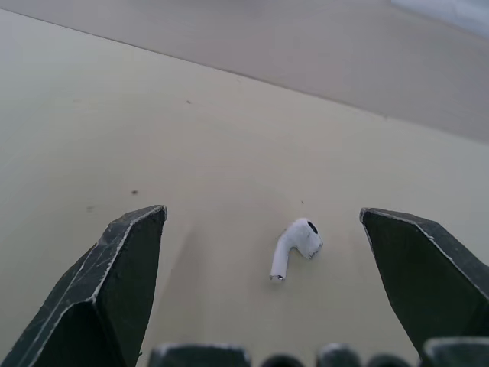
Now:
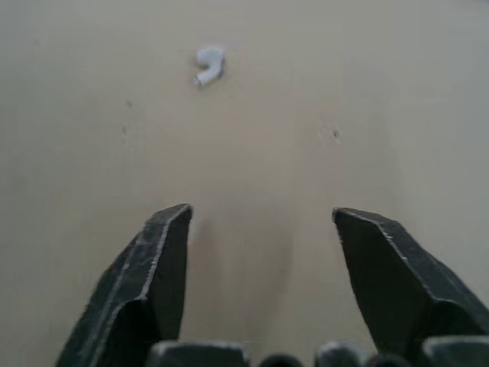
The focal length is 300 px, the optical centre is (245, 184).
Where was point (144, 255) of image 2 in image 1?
on the gripper
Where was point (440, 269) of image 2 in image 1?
on the gripper
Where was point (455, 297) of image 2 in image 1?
on the gripper
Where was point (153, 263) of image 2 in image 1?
on the gripper
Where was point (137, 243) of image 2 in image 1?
on the gripper
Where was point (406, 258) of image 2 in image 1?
on the gripper
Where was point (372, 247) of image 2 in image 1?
on the gripper
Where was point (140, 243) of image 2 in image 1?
on the gripper
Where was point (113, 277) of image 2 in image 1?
on the gripper
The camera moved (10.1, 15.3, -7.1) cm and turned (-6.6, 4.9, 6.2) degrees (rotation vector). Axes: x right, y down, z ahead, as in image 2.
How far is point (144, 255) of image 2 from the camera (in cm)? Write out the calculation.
Match in image 1: it moves with the camera, so can't triangulate
Estimated depth ≈ 6.7 cm
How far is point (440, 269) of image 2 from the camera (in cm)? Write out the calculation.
Match in image 1: it moves with the camera, so can't triangulate
Estimated depth ≈ 6.4 cm
